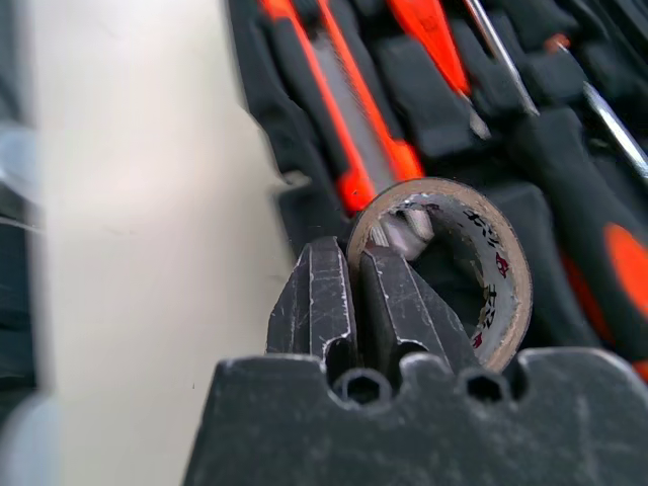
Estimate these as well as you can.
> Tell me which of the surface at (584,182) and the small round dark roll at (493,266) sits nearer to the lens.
the small round dark roll at (493,266)
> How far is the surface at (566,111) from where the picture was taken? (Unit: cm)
13.9 cm
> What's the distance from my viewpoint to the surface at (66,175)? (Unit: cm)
18.1 cm
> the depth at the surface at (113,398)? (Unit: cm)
14.7 cm
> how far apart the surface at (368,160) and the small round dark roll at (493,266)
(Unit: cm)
6.0 cm
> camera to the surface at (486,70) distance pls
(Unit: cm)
15.0 cm
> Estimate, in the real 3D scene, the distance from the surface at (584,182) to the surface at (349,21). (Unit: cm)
10.8 cm
